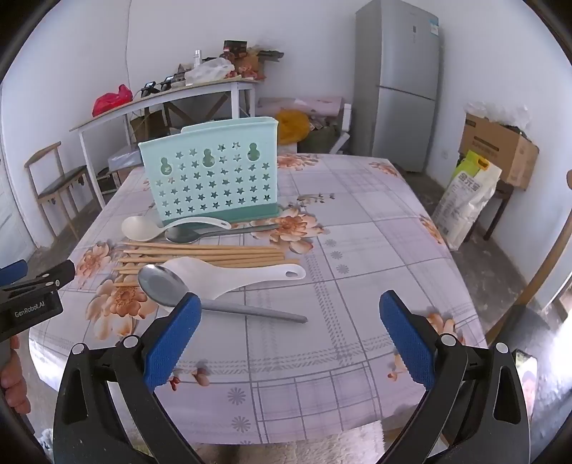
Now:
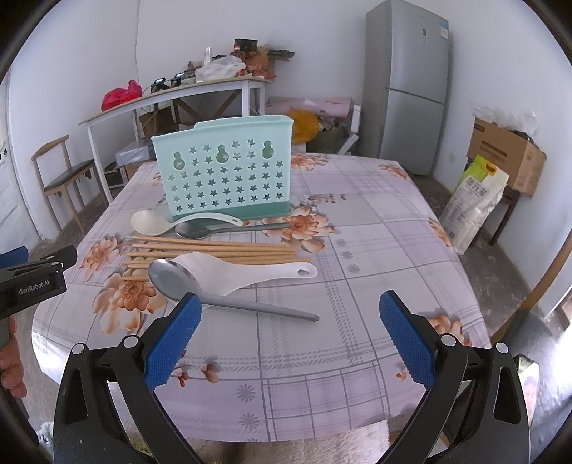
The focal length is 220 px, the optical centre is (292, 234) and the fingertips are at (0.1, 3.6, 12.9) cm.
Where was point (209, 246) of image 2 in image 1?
[198, 250]
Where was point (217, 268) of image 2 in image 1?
[205, 272]
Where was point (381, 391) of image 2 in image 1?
[372, 392]
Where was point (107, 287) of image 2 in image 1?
[99, 294]
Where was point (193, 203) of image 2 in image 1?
[181, 208]
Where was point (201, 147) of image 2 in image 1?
[187, 152]
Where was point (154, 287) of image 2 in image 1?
[144, 292]
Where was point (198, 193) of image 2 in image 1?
[186, 198]
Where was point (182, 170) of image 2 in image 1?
[170, 175]
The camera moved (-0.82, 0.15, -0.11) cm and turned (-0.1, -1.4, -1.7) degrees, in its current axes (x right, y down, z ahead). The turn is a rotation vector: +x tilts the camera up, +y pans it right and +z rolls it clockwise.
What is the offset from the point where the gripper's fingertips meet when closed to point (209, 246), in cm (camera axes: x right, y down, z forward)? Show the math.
In image 1: (198, 250)
Lens distortion: small
With the camera's turn undone = (198, 250) rotated by (0.1, 1.4, 1.7) degrees = (204, 247)
Parallax in x = 204 - 209 = -5 px, too small to triangulate
Depth ~ 27.2 cm
Right of the camera ~ -10.8 cm
Down from the camera ~ 1.5 cm
From the fingertips = (right, down, depth) - fingertips = (-10.8, 1.5, 27.2) - (0.1, 3.6, 12.9) = (-10.9, -2.1, 14.3) cm
Would the fingertips close on that exact spot? no
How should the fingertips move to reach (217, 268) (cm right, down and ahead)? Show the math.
In image 1: (205, 272)
Lens distortion: small
With the camera's turn undone = (205, 272) rotated by (0.1, 1.4, 1.7) degrees = (210, 269)
Parallax in x = 210 - 217 = -7 px, too small to triangulate
Depth ~ 23.3 cm
Right of the camera ~ -8.4 cm
Down from the camera ~ 3.8 cm
From the fingertips = (right, down, depth) - fingertips = (-8.4, 3.8, 23.3) - (0.1, 3.6, 12.9) = (-8.5, 0.2, 10.4) cm
Would the fingertips close on that exact spot? no
